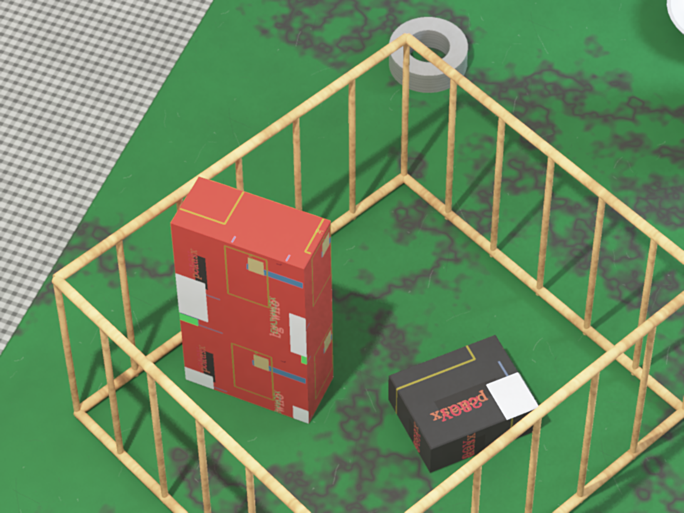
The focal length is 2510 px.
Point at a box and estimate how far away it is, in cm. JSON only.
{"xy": [254, 298], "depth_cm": 158.1}
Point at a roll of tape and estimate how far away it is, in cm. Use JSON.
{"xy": [432, 38], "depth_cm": 186.5}
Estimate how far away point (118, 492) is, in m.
1.64
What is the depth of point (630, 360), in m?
1.69
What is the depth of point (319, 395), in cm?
167.3
